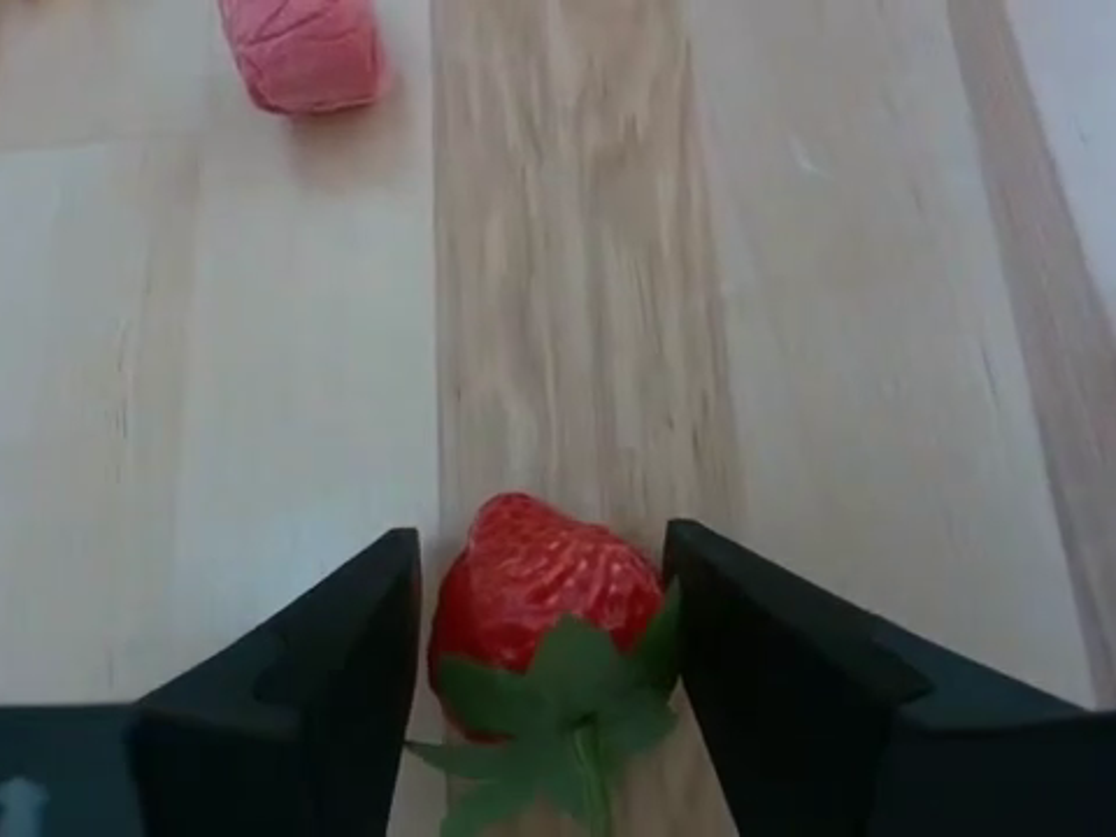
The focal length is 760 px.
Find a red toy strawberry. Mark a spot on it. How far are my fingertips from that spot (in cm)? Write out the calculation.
Where the fingertips would meet: at (537, 558), depth ≈ 11.0 cm
Red toy strawberry: at (556, 614), depth ≈ 9.6 cm
Forward = object depth - fingertip depth = 9.6 - 11.0 = -1.4 cm
Right of the fingertips ≈ 0.1 cm
Down from the fingertips ≈ 0.5 cm
Total distance = sqrt(forward^2 + right^2 + down^2) = sqrt((-1.4)^2 + 0.1^2 + 0.5^2) = 1.5 cm
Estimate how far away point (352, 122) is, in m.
0.141
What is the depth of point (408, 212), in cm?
13.6
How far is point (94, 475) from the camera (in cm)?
13.2
